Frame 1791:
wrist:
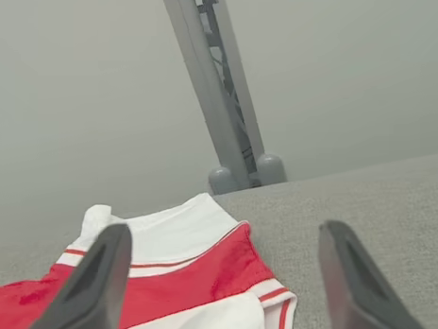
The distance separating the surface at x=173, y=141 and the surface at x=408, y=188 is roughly 39 cm.
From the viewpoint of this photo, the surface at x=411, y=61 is 58 cm away.
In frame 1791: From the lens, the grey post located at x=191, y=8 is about 59 cm away.
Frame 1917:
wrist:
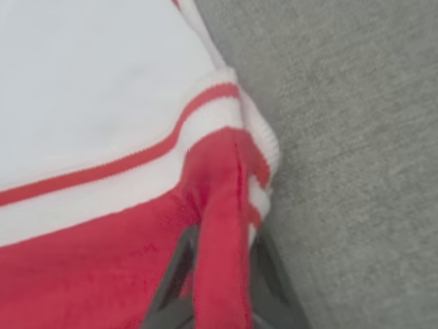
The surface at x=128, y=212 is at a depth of 11 cm.
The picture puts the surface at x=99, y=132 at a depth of 12 cm.
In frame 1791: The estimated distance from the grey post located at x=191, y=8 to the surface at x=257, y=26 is 9 cm.
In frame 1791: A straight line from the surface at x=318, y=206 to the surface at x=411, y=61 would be 32 cm long.
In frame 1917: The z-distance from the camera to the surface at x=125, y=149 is 11 cm.
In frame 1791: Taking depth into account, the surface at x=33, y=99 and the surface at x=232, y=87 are 28 cm apart.
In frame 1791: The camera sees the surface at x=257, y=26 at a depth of 59 cm.
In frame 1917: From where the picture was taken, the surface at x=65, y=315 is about 11 cm away.
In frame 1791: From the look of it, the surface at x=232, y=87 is 64 cm from the camera.
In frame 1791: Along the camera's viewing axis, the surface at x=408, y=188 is 34 cm out.
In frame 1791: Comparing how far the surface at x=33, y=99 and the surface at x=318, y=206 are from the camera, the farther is the surface at x=33, y=99.
